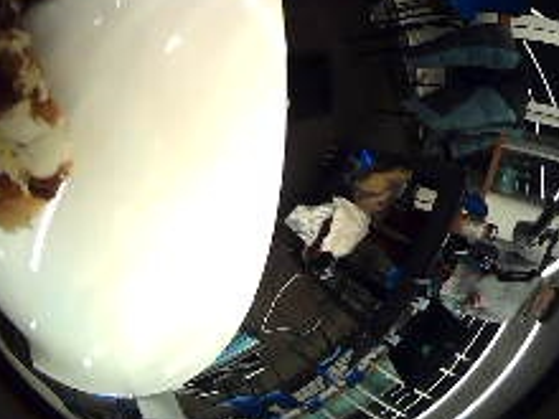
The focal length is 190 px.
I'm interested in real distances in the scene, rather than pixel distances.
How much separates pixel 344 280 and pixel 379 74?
2.24 meters

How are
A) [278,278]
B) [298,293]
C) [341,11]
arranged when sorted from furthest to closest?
[298,293] > [278,278] > [341,11]

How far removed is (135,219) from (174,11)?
0.13 metres

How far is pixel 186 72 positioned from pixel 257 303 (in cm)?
165.0

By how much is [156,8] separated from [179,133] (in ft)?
0.25

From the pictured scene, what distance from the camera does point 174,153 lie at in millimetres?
103

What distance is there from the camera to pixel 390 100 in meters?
1.35

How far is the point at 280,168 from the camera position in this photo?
0.15 m

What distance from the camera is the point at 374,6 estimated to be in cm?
83.2

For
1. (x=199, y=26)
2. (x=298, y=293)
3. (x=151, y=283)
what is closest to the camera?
(x=199, y=26)

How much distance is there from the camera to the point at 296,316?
2018mm

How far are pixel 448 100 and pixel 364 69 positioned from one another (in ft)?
2.29

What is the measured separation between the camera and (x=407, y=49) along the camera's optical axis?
0.63 m

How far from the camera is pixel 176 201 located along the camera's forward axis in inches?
4.68

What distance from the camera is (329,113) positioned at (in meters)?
0.77

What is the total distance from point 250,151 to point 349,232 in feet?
3.59

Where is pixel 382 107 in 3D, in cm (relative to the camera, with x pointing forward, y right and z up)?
(132.3, 89.2, 80.2)

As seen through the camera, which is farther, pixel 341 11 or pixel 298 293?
pixel 298 293

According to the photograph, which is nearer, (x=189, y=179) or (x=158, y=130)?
(x=158, y=130)

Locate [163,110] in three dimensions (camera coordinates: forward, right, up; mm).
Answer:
(87, -67, 51)

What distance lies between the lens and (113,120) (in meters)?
0.08

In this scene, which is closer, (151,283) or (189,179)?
(189,179)

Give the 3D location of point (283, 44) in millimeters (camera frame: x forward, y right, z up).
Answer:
(97, 2, 111)
